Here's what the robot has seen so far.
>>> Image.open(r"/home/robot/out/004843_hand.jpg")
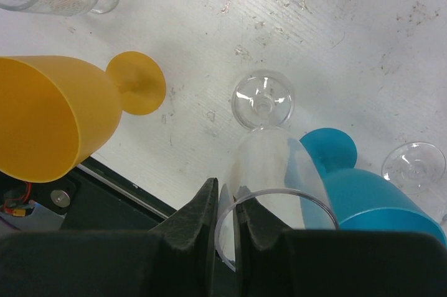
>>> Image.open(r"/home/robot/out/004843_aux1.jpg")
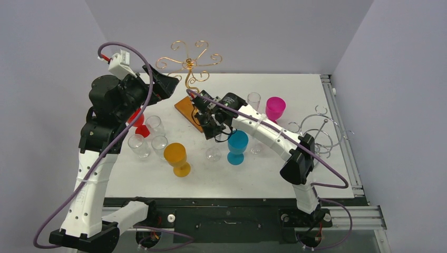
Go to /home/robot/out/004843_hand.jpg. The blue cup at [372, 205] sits 9.3 centimetres from the gripper's fingertips.
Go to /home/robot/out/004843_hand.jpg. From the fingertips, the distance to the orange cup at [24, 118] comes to 15.5 centimetres.
